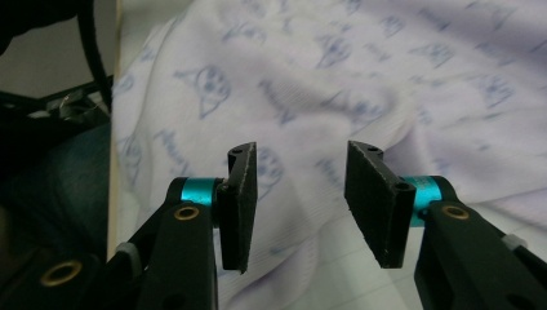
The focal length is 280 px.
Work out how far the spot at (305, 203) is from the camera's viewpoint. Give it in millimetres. About 156 mm
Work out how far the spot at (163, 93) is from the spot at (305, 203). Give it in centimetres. About 12.4 cm
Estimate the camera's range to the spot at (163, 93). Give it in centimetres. About 19.5 cm
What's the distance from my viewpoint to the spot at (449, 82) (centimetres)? About 19.7 cm
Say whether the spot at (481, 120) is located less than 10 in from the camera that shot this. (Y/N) Y
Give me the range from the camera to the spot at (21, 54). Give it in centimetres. About 154.8 cm
